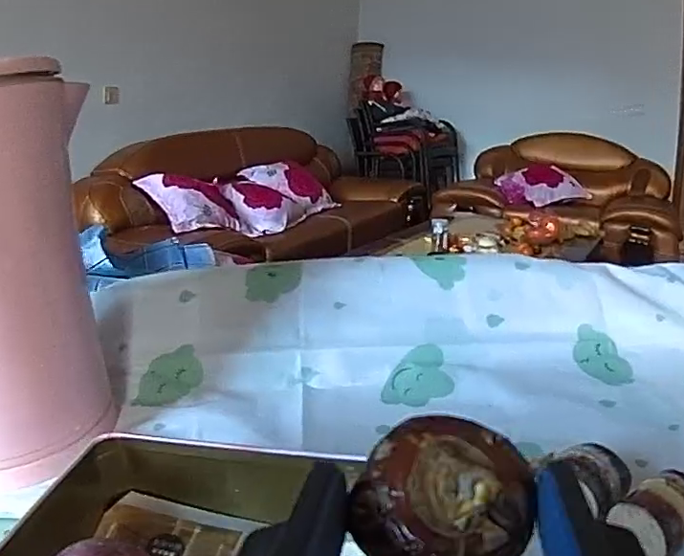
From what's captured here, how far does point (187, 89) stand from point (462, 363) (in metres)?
3.142

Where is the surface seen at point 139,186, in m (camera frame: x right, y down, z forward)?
(-0.922, -0.420, 2.516)

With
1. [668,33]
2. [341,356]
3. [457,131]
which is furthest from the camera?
[457,131]

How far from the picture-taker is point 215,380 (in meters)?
0.400

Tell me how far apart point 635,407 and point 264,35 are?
3806mm

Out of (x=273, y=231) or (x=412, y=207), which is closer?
(x=273, y=231)

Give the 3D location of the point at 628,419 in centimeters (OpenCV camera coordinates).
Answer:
(18.1, 8.9, 33.2)

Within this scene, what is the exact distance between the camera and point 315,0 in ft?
13.407

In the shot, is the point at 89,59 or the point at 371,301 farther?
the point at 89,59

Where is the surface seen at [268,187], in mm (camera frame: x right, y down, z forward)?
(-381, -461, 2949)

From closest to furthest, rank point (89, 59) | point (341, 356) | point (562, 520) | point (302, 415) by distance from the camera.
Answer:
point (562, 520) < point (302, 415) < point (341, 356) < point (89, 59)

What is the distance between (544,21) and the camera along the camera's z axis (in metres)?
3.931

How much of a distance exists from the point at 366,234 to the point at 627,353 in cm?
266.5

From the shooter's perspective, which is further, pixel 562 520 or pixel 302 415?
pixel 302 415

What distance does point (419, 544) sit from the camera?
0.339 ft

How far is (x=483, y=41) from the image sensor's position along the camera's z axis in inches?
164.91

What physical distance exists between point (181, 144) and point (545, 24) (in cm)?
280.9

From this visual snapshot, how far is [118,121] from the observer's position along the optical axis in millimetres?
2779

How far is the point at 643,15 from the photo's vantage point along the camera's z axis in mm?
3579

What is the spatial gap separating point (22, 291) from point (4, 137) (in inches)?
3.20

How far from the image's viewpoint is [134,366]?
0.408 m

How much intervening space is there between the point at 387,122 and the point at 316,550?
14.181ft

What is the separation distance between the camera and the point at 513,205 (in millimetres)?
3351
